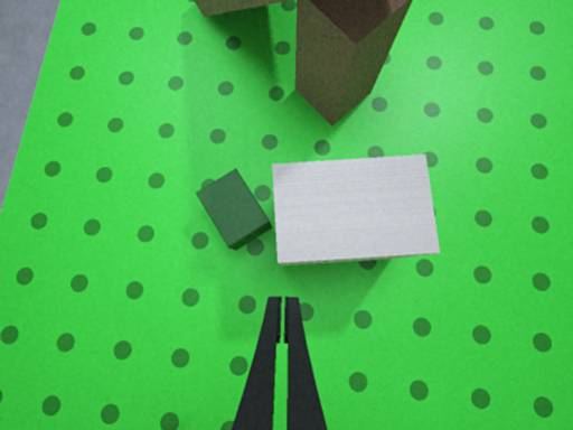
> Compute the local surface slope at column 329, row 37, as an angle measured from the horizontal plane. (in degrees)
90 degrees
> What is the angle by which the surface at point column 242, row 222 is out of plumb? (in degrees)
90 degrees
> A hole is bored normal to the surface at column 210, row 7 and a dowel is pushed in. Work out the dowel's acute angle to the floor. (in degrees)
0 degrees
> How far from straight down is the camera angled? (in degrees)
10 degrees
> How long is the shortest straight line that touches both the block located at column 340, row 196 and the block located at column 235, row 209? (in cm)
0.5 cm
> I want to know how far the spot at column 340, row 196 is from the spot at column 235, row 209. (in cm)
7.6 cm
